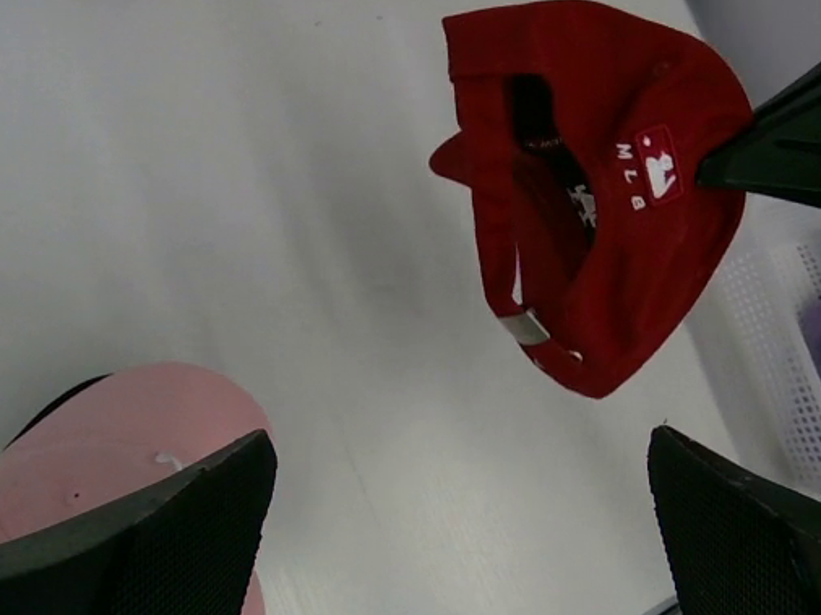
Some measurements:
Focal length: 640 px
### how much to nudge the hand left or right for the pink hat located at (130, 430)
left: 17.4cm

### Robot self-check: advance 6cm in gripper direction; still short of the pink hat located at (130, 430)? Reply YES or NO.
YES

